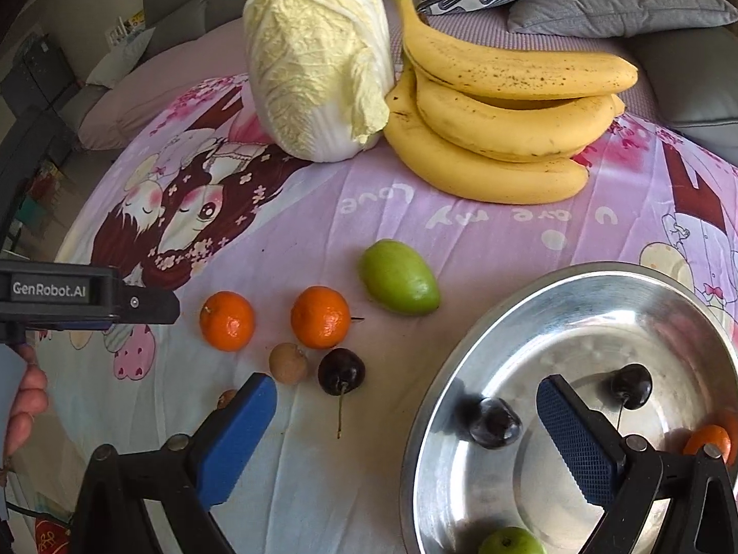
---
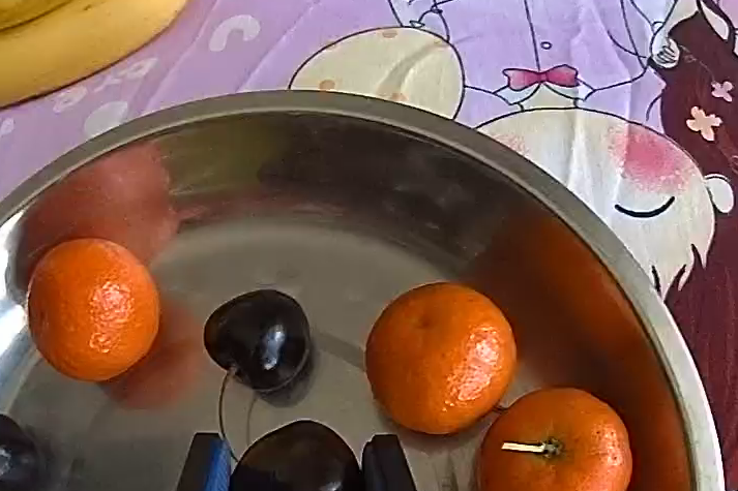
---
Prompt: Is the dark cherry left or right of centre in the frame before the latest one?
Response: right

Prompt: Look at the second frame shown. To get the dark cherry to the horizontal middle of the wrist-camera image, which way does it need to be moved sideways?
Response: right

